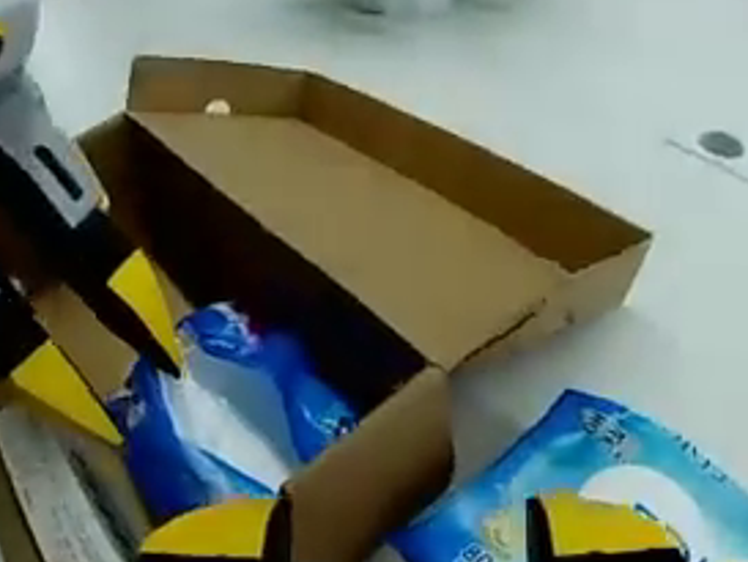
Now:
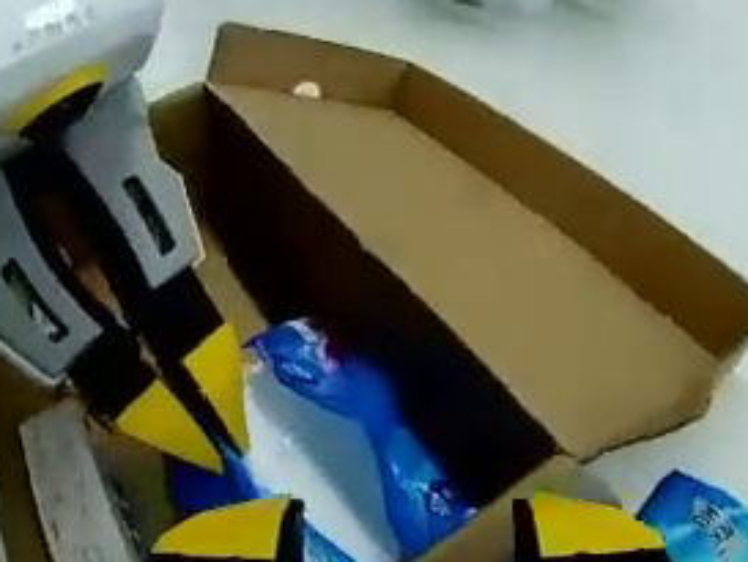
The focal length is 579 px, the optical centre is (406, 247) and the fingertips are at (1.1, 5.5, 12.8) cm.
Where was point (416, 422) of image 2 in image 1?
[325, 372]
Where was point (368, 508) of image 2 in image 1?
[287, 446]
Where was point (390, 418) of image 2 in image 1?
[299, 369]
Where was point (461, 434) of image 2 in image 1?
[356, 370]
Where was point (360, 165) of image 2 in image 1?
[267, 167]
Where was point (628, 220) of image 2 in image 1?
[513, 184]
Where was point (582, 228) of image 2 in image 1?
[469, 197]
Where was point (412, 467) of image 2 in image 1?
[322, 408]
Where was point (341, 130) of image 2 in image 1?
[249, 139]
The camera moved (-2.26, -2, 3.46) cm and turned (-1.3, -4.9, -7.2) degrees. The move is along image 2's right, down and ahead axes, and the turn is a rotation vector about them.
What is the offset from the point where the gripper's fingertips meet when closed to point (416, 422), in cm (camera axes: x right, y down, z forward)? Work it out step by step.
In image 1: (325, 372)
Lens distortion: small
Without the rotation = (325, 372) rotated by (1.3, 4.9, 7.2) degrees = (361, 349)
Parallax in y = 349 - 422 = -73 px
Pixels from centre = 349 - 247 = 102 px
Depth = (focal length × move down - pixels from centre × move ahead) / parallax = (579 × (-2) - 102 × 3.46) / (-73) = (-1158 - 352.92) / (-73) = -1510.92 / (-73) = 20.7 cm
Right of the camera = (x - centre x) × depth / focal length = (416 - 406) × 20.7 / 579 = 0.4 cm
Down from the camera = (y - centre y) × depth / focal length = (422 - 247) × 20.7 / 579 = 6.3 cm
Offset = (right, down, depth) - fingertips = (0.4, 6.3, 20.7) - (1.1, 5.5, 12.8) = (-0.7, 0.8, 7.9) cm
Is that point where the fingertips would close? no
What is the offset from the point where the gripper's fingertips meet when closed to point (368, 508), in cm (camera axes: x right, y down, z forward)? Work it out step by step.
In image 1: (287, 446)
Lens distortion: too large to triangulate
Depth ≈ 17.4 cm
Right of the camera ≈ -1.2 cm
Down from the camera ≈ 8.5 cm
Offset = (right, down, depth) - fingertips = (-1.2, 8.5, 17.4) - (1.1, 5.5, 12.8) = (-2.3, 3.0, 4.6) cm
Is that point where the fingertips would close? no
